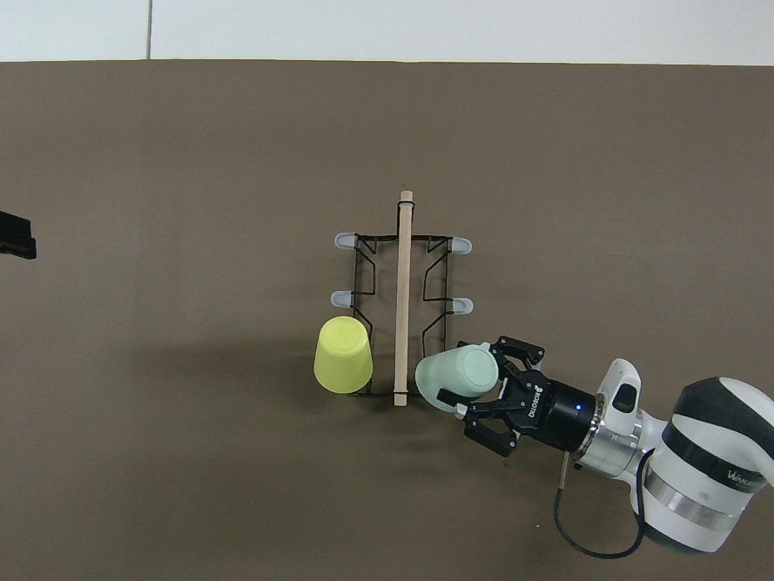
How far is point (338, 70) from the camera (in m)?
0.893
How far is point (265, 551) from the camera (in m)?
0.818
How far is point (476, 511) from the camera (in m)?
0.827
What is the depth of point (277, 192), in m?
0.881
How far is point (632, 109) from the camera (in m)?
0.891
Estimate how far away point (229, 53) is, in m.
0.909
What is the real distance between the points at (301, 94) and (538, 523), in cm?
70.6
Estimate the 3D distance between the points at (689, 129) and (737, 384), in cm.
47.3
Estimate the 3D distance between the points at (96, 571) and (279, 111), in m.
0.697
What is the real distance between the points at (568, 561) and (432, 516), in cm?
19.4
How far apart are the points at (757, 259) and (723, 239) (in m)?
0.055
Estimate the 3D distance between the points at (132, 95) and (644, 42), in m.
0.777
